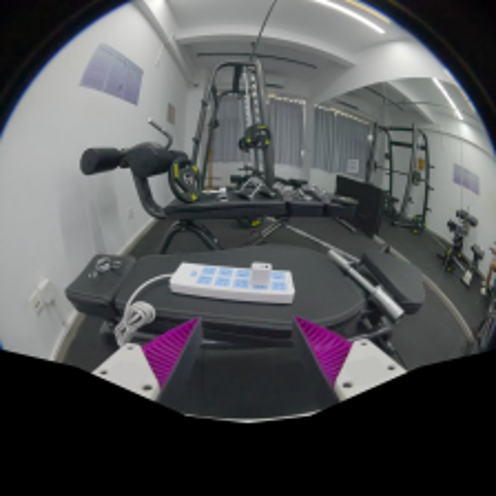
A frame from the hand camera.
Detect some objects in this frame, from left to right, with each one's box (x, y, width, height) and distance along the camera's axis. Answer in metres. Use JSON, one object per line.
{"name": "black weight bench", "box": [66, 246, 299, 97], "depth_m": 0.466}
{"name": "black weight plate", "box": [168, 159, 31, 45], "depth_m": 0.945}
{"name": "white power strip", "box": [170, 264, 124, 39], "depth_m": 0.442}
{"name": "gray curtain", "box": [213, 95, 37, 67], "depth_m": 3.743}
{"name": "black weight plate", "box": [237, 217, 27, 11], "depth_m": 2.236}
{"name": "white plug adapter", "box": [250, 261, 22, 25], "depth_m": 0.428}
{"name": "gray curtain", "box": [268, 100, 35, 66], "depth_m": 3.905}
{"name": "gray curtain", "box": [314, 108, 56, 71], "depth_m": 4.148}
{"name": "wall poster", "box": [345, 159, 14, 16], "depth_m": 2.559}

